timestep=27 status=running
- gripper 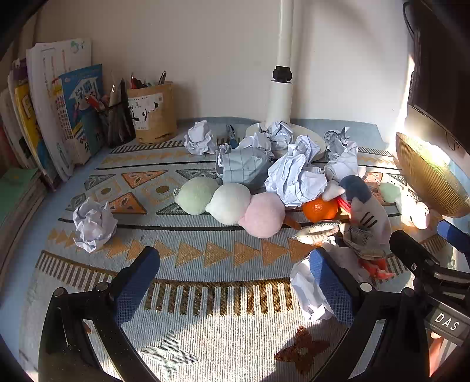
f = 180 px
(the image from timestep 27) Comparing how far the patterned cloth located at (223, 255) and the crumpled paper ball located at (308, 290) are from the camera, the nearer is the crumpled paper ball.
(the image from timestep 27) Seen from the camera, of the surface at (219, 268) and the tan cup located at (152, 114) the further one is the tan cup located at (152, 114).
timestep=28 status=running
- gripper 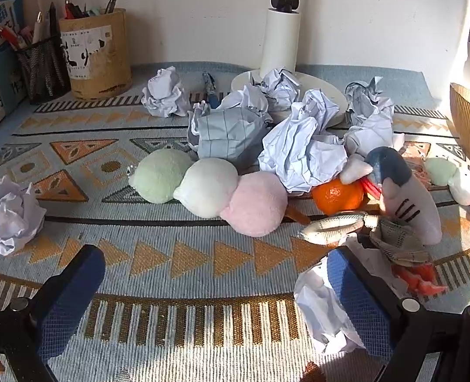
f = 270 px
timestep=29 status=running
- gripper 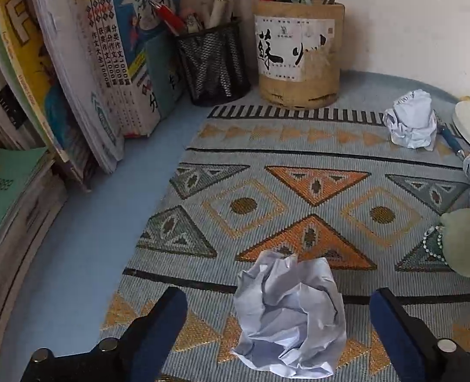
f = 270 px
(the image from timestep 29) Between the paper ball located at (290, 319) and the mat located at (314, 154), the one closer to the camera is the paper ball.
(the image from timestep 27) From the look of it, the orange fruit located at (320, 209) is 16.8 cm from the camera.
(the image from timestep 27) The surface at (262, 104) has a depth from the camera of 37.1 cm.
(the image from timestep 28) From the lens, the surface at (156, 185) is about 18.0 cm away.
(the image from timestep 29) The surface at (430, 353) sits 5.1 cm from the camera.
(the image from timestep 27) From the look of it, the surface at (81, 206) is 14.0 cm from the camera.
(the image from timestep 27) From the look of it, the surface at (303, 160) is 14.6 cm from the camera.
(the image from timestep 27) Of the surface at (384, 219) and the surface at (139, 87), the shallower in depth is the surface at (384, 219).
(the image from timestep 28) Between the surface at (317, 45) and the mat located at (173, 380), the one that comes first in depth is the mat located at (173, 380).
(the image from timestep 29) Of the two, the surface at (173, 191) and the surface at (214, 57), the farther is the surface at (214, 57).
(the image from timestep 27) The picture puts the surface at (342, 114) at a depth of 37.4 cm.
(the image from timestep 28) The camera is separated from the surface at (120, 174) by 21.9 cm.
